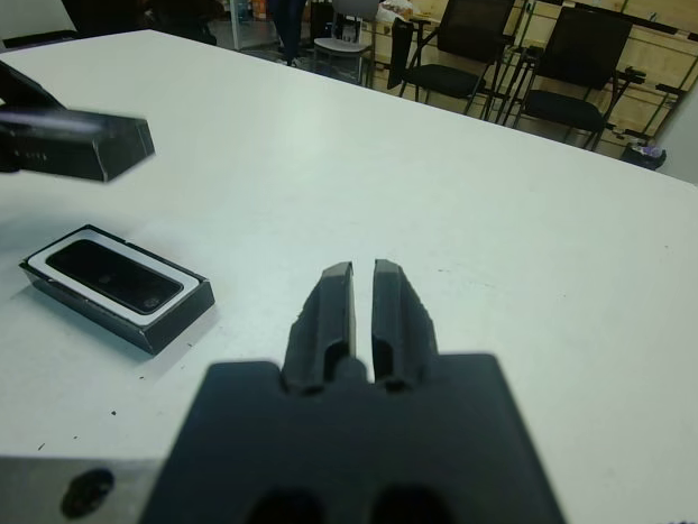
In three-dimensional space, how far apart are the box at pixel column 161, row 324 and point column 498, row 290?
A. 24.0cm B. 34.7cm
Answer: A.
Estimate, in the real 3D scene, the distance from point column 582, row 33 to point column 323, row 39.
A. 472.6cm B. 100.7cm C. 168.6cm D. 282.2cm
Answer: C.
Tell me the distance from the camera to the box at pixel column 161, row 324.
A. 35.9cm B. 68.3cm C. 18.9cm
Answer: C.
Next: depth of point column 582, row 33 minus depth of point column 634, row 440.
A. 308.4cm B. 174.4cm C. 98.7cm
Answer: B.
Work out how far point column 263, row 279 is from the camera's viewpoint.
A. 24.8cm B. 14.6cm
Answer: A.
What's the camera depth reading for point column 323, row 39?
A. 411.6cm B. 254.3cm C. 666.1cm
Answer: B.
What is the depth value of point column 62, row 440?
A. 15.4cm B. 30.2cm C. 59.1cm
Answer: A.
